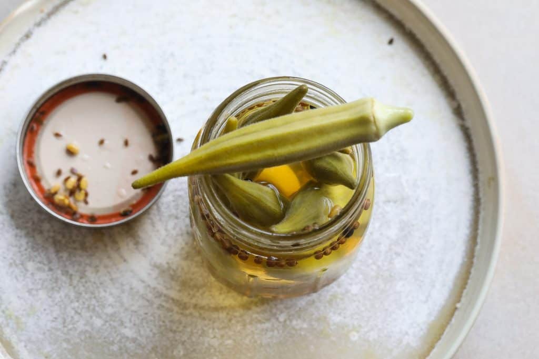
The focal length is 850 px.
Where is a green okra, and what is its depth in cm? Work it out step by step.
Position in the image: (285, 139)
Edge pixels: (134, 182), (410, 111)
Span in the image = √((410 − 134)² + (182 − 111)²) = 285 px
Real span ≈ 11.0 cm
Distance = focal length × real span / span in the image = 850 × 11.0 / 285 = 32.8 cm
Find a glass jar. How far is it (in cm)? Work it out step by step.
Position in the image: (268, 248)
Edge pixels: (265, 79), (284, 297)
Span in the image = √((284 − 265)² + (297 − 79)²) = 219 px
Real span ≈ 9.0 cm
Distance = focal length × real span / span in the image = 850 × 9.0 / 219 = 34.9 cm
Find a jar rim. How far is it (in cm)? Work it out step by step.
Position in the image: (257, 231)
Edge pixels: (246, 85), (312, 245)
Span in the image = √((312 − 246)² + (245 − 85)²) = 173 px
Real span ≈ 6.7 cm
Distance = focal length × real span / span in the image = 850 × 6.7 / 173 = 32.9 cm
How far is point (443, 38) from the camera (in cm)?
44.8
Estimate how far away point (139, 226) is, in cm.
42.8
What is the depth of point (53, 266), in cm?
42.5
